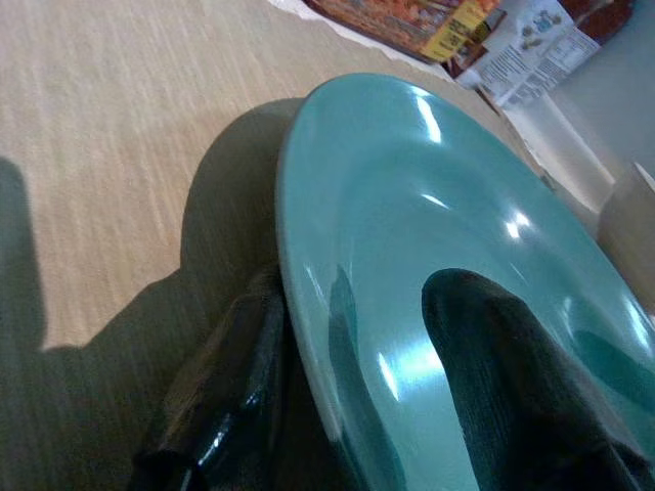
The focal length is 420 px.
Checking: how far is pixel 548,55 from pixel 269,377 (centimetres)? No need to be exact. approx 45 centimetres
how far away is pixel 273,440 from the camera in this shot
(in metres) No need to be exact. Estimated at 0.07 metres.
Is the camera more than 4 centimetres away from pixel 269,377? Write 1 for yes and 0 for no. 1
